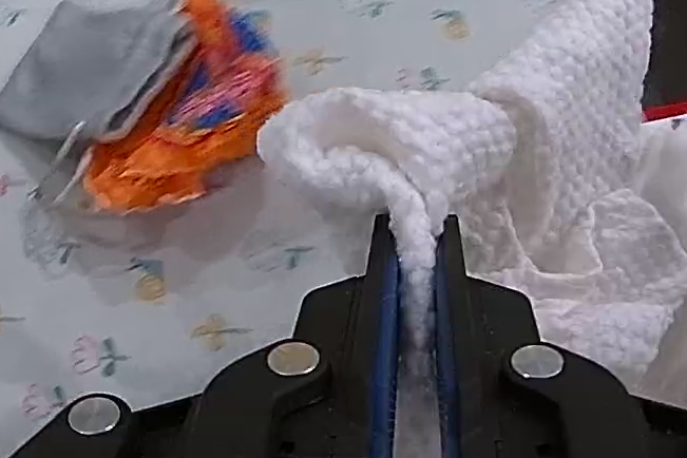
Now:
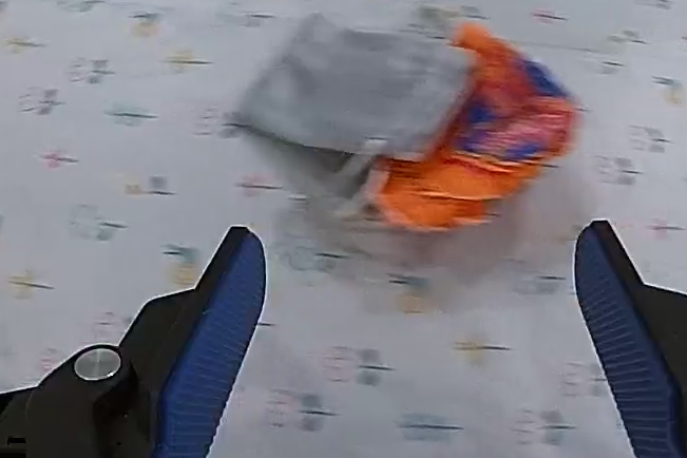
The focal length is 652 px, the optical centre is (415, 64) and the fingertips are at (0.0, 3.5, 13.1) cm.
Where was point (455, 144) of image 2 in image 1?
[165, 116]
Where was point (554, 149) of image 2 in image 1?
[256, 109]
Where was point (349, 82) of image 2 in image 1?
[76, 66]
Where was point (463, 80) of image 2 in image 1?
[172, 48]
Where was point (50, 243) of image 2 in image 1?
out of view
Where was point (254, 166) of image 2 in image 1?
[5, 163]
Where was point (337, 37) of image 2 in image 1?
[77, 21]
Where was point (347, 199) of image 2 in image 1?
[64, 188]
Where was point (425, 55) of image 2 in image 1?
[141, 27]
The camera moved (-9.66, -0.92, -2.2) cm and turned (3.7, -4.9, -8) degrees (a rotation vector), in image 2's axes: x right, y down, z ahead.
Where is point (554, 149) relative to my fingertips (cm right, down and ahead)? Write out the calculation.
In image 1: (256, 109)
Lens distortion: small
Corrected for the turn = (256, 109) rotated by (-3.7, 4.9, 8) degrees = (306, 132)
Parallax in x = 306 − 554 = -248 px
Pixels from centre = 306 − 415 = -109 px
Depth = (focal length × move right − pixels from centre × move ahead) ÷ parallax = (652 × (-9.66) − (-109) × (-2.2)) ÷ (-248) = (-6298.32 − 239.8) ÷ (-248) = -6538.12 ÷ (-248) = 26.4 cm
Right of the camera = (x − centre x) × depth ÷ focal length = (554 − 415) × 26.4 ÷ 652 = 5.6 cm
Down from the camera = (y − centre y) × depth ÷ focal length = (149 − 64) × 26.4 ÷ 652 = 3.4 cm
Offset = (right, down, depth) − fingertips = (5.6, 3.4, 26.4) − (0.0, 3.5, 13.1) = (5.6, -0.1, 13.3) cm
Between the fingers? no
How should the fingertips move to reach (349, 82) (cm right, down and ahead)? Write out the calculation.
In image 1: (76, 66)
Lens distortion: too large to triangulate
Estimated depth ≈ 29.7 cm
Right of the camera = (x − centre x) × depth ÷ focal length = (349 − 415) × 29.7 ÷ 652 = -3.0 cm
Down from the camera = (y − centre y) × depth ÷ focal length = (82 − 64) × 29.7 ÷ 652 = 0.8 cm
Offset = (right, down, depth) − fingertips = (-3.0, 0.8, 29.7) − (0.0, 3.5, 13.1) = (-3.0, -2.7, 16.6) cm
Between the fingers? no
